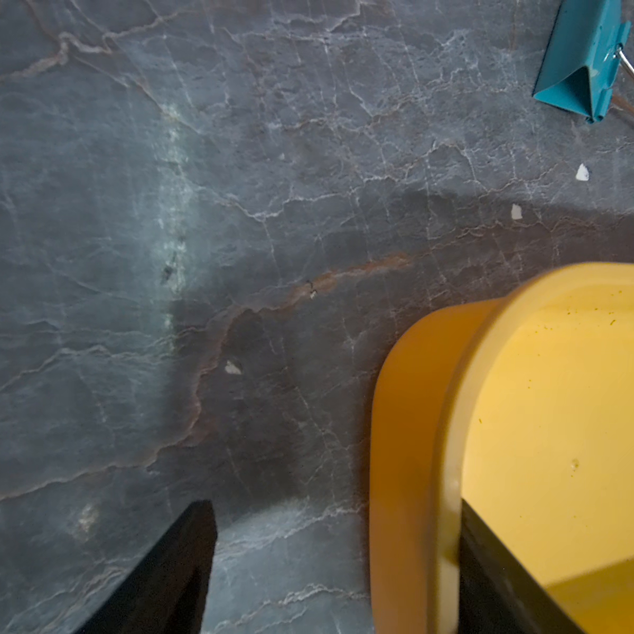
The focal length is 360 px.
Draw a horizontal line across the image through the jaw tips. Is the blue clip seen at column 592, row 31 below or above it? above
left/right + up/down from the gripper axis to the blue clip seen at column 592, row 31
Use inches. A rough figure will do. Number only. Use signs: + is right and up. [5, 5]
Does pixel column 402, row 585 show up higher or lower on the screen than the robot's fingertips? lower
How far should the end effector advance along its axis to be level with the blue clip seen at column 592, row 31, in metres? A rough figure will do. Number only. 0.13
